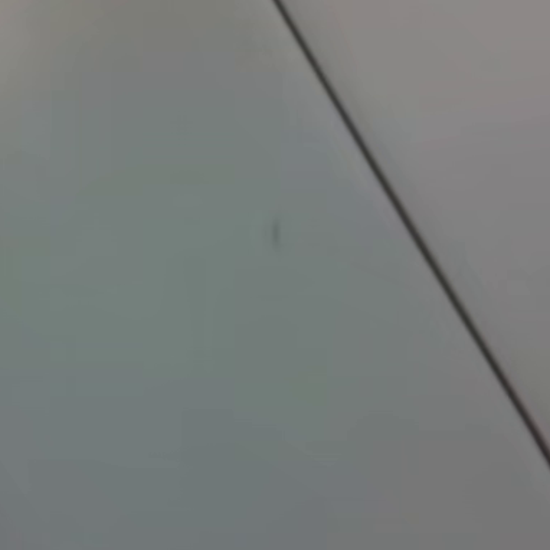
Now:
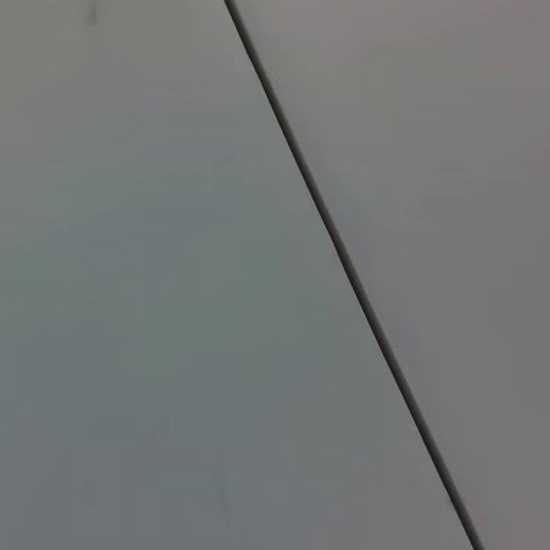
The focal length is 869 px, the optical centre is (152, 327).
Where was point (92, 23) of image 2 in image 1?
[280, 231]
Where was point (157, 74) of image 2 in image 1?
[343, 272]
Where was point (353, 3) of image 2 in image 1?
[528, 194]
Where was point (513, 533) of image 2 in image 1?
out of view
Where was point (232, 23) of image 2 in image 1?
[410, 221]
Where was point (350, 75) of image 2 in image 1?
[532, 262]
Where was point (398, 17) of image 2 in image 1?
out of view
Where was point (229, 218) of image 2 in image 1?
[424, 405]
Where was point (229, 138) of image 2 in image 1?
[417, 328]
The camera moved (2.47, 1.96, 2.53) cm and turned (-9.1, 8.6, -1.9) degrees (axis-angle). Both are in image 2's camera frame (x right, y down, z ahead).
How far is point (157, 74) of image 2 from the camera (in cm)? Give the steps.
Same point in image 1: (343, 272)
Lens distortion: small
With the camera's turn undone = (343, 272) rotated by (9.1, -8.6, 1.9) degrees = (216, 138)
Parallax in y = 138 - 74 = 64 px
Pixels from centre = 138 - 327 = -189 px
Depth = (focal length * move down - pixels from centre * move ahead) / parallax = (869 * 1.96 - (-189) * 2.53) / 64 = (1703.24 - (-478.17)) / 64 = 2181.41 / 64 = 34.1 cm
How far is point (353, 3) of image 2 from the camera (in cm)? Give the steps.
Same point in image 1: (528, 194)
Lens distortion: small
With the camera's turn undone = (528, 194) rotated by (9.1, -8.6, 1.9) degrees = (398, 69)
Parallax in y = 69 - 3 = 66 px
Pixels from centre = 69 - 327 = -258 px
Depth = (focal length * move down - pixels from centre * move ahead) / parallax = (869 * 1.96 - (-258) * 2.53) / 66 = (1703.24 - (-652.74)) / 66 = 2355.98 / 66 = 35.7 cm
